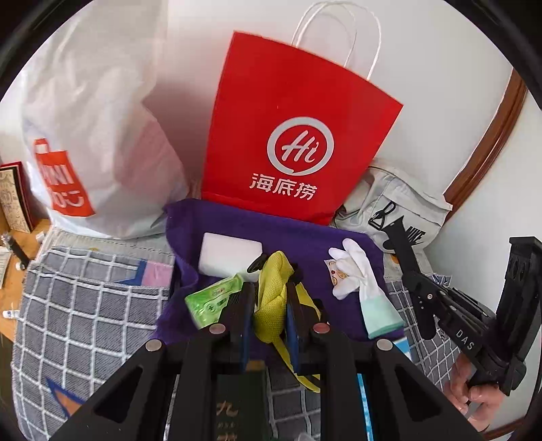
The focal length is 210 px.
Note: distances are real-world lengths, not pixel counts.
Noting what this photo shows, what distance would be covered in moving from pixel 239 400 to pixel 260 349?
6.9 centimetres

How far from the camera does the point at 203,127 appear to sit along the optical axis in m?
0.30

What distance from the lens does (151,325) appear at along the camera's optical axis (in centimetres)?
19.9

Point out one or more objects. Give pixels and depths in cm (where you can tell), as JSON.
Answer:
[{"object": "grey checked bedspread", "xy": [85, 305]}, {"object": "white plastic bag", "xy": [95, 136]}, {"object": "white glove", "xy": [356, 271], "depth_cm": 29.8}, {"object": "white sponge", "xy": [232, 251], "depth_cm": 26.4}, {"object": "red paper bag", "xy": [298, 129], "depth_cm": 22.1}, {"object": "green tissue pack", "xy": [210, 299], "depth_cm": 21.5}]

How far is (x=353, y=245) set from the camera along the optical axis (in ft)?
1.07

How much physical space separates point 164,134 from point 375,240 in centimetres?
40.6

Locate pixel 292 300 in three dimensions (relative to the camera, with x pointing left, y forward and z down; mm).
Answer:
(-13, 100, 32)

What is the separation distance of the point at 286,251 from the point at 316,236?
6.2cm

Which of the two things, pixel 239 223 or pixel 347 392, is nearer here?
pixel 347 392

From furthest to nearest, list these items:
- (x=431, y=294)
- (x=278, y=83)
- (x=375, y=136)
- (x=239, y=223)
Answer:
(x=239, y=223) → (x=375, y=136) → (x=278, y=83) → (x=431, y=294)

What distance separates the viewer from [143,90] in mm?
126

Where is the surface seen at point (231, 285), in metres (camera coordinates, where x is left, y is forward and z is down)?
(0.041, 0.232, 0.057)

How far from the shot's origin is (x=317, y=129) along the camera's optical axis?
0.726 feet

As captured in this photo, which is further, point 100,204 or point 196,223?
point 196,223

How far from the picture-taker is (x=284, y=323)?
10.2cm

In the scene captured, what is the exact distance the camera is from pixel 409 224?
35.8 centimetres

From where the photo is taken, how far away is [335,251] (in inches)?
13.59

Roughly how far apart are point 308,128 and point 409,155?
35.3 centimetres
